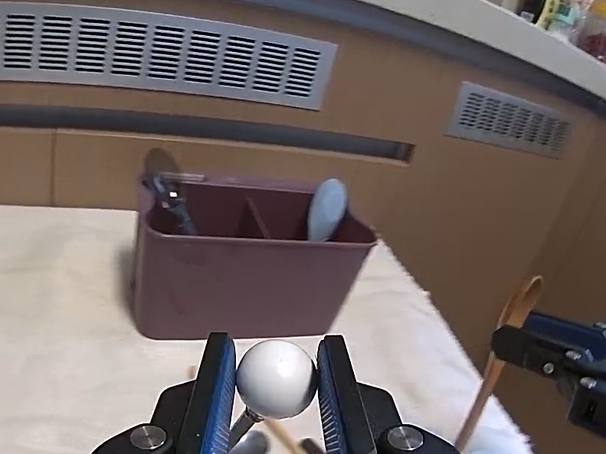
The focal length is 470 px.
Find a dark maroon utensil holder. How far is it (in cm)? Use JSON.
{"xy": [252, 276], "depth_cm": 35.0}
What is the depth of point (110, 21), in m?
0.406
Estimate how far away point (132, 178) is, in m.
0.504
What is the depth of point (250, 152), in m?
0.534
